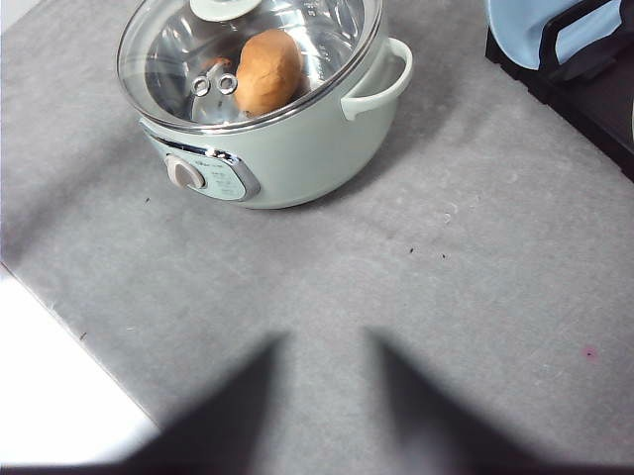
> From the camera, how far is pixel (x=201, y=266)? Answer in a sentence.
Looking through the camera, pixel (x=201, y=266) is about 45.2 cm away.
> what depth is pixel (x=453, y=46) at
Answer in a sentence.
The estimated depth of pixel (x=453, y=46) from the camera is 51.3 cm.
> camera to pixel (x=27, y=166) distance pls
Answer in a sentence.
The camera sees pixel (x=27, y=166) at a depth of 57.5 cm.
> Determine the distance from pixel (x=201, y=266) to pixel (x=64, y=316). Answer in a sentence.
The distance separating pixel (x=201, y=266) and pixel (x=64, y=316) is roughly 15.1 cm.
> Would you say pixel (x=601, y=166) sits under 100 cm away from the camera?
Yes
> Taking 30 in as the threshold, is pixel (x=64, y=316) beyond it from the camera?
No
